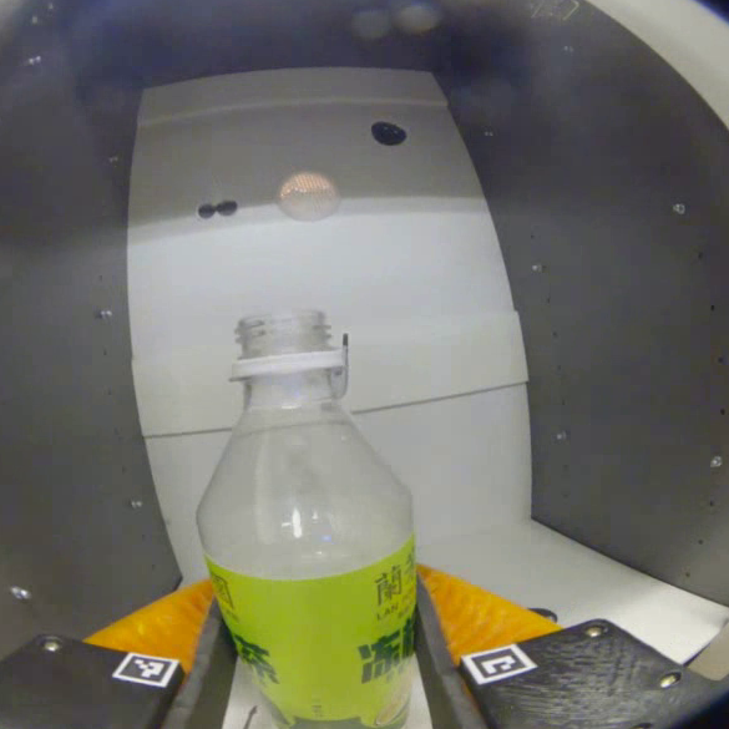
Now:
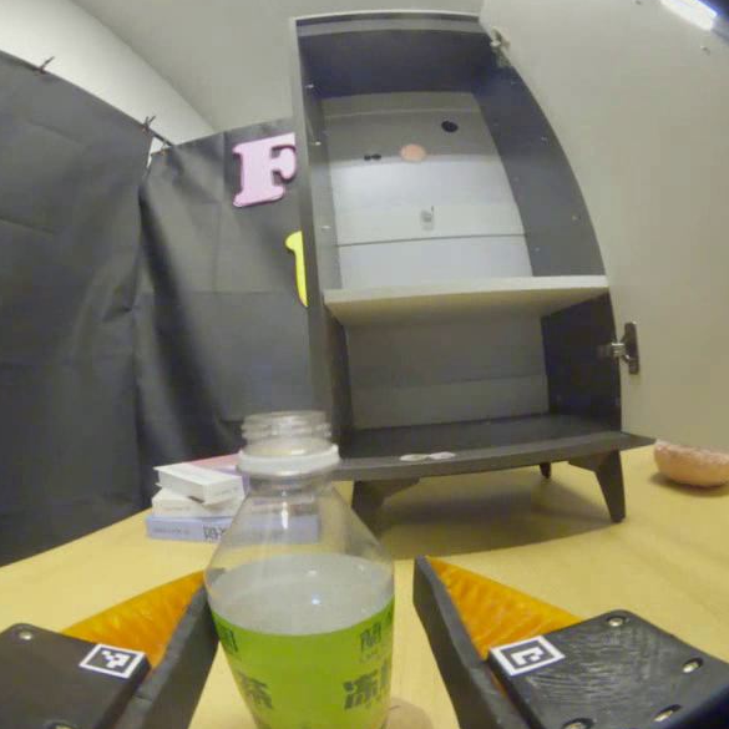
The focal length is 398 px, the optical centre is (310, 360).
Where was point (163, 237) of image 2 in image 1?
hidden
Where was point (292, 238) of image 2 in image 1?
hidden
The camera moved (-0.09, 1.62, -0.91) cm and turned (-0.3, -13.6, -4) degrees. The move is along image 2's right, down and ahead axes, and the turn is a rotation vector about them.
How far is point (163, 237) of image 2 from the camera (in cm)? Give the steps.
Match in image 1: hidden, so can't triangulate
Estimated depth ≈ 117.5 cm
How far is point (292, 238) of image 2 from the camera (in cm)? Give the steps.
Match in image 1: hidden, so can't triangulate
Estimated depth ≈ 112.8 cm
